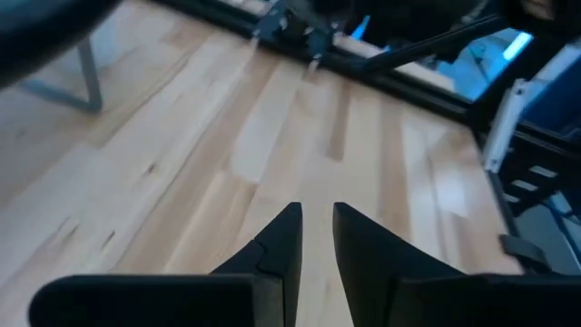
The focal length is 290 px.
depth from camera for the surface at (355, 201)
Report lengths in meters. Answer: 0.334 meters
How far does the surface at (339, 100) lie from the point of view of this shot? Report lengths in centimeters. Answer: 46.5 centimeters
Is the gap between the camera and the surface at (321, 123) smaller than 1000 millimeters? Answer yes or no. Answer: yes
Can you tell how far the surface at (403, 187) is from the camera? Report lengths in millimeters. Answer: 374 millimeters
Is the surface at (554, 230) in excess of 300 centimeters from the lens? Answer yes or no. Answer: no
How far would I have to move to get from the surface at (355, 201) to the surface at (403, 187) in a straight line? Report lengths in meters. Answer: 0.082 meters
